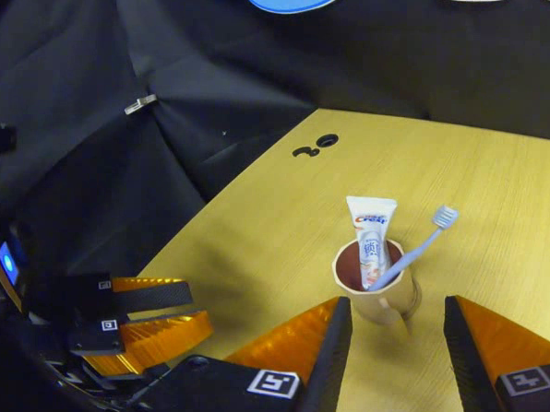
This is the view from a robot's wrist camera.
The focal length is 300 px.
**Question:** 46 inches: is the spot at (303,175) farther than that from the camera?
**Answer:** No

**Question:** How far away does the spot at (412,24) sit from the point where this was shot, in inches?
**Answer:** 13.9

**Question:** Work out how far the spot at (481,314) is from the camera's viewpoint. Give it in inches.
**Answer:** 4.0

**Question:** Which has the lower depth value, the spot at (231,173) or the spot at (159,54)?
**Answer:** spot at (159,54)

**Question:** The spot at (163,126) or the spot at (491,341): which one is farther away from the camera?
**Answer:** spot at (163,126)

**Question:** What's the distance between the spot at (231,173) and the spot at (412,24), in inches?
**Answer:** 30.6

